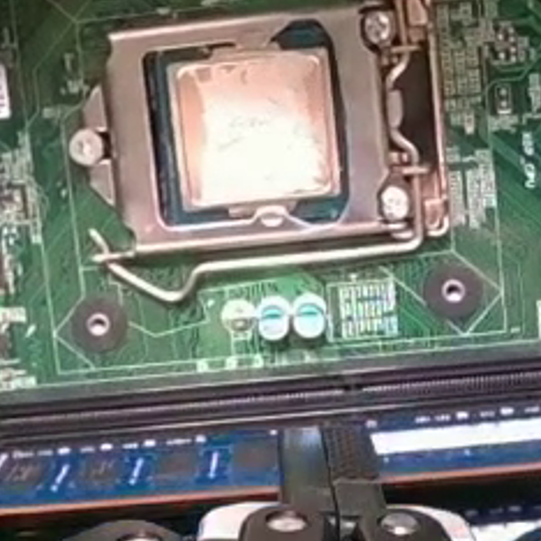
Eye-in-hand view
[INFO] the CPU socket at (260,142) depth (from camera): 7.3 inches.
[INFO] the CPU socket at (260,142) breadth: 2.0 inches.
[INFO] the CPU socket at (260,142) actual length: 2.9 inches.
